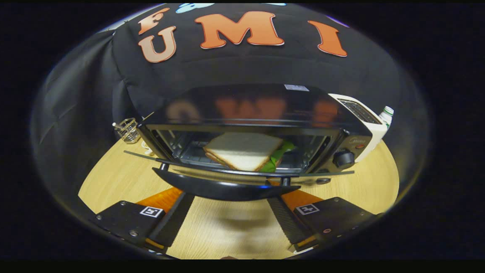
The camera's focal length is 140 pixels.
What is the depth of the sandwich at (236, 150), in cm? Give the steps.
Real span ~ 15.8 cm
Edges: (203, 148), (283, 154)
Span in pixels = sqrt((283 - 203)**2 + (154 - 148)**2) = 80 px
Distance = focal length * real span / span in pixels = 140 * 15.8 / 80 = 27.6 cm
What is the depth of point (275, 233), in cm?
18.2
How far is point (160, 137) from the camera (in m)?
0.24
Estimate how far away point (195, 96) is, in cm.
28.7
